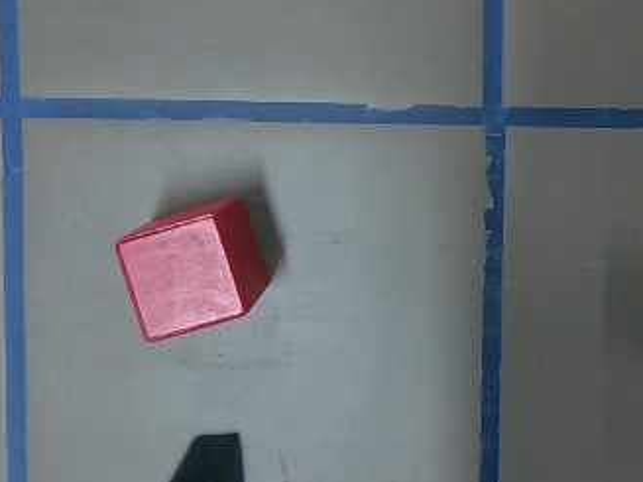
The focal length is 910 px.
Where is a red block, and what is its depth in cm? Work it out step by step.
Position in the image: (195, 274)
Opposite edges: (131, 289), (258, 248)
Apparent size = √((258 - 131)² + (289 - 248)²) = 133 px
Actual size ≈ 6.4 cm
Depth = focal length · actual size / apparent size = 910 · 6.4 / 133 = 43.8 cm
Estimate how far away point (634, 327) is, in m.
0.47
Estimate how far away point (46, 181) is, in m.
0.46
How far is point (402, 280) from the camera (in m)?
0.46
